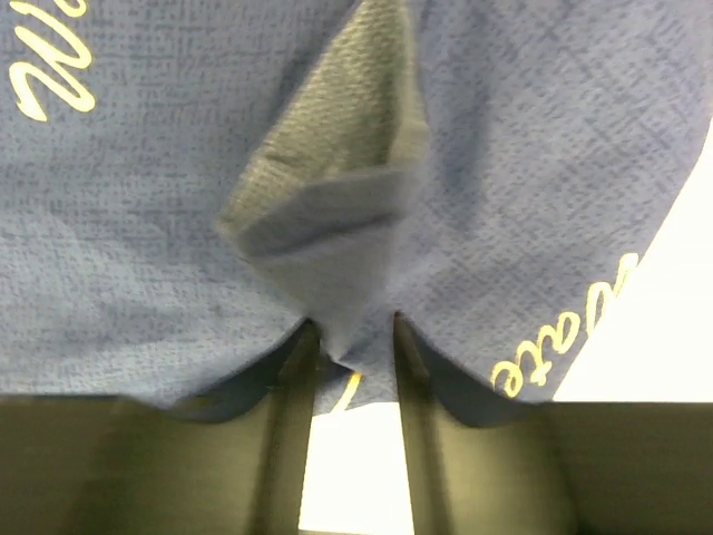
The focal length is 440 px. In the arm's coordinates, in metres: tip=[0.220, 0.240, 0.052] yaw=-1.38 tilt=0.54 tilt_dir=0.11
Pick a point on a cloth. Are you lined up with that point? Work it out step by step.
Cloth: at (324, 251)
Where the gripper would land: (348, 279)
Error right in the image ≈ -0.010 m
Error up in the image ≈ 0.013 m
Image right, in the arm's axes = (cos(yaw), sin(yaw)) = (cos(-1.38), sin(-1.38)) = (0.190, -0.982)
Image up, in the arm's axes = (-sin(yaw), cos(yaw)) = (0.982, 0.190)
Move = error right × image right + error up × image up = -0.010 × (0.190, -0.982) + 0.013 × (0.982, 0.190) = (0.011, 0.012) m
Target = tip + move = (0.220, 0.240) + (0.011, 0.012) = (0.231, 0.252) m
Length of the move = √(0.011² + 0.012²) = 0.016 m
Lined up (within 0.02 m)? 0.016 < 0.02, so yes
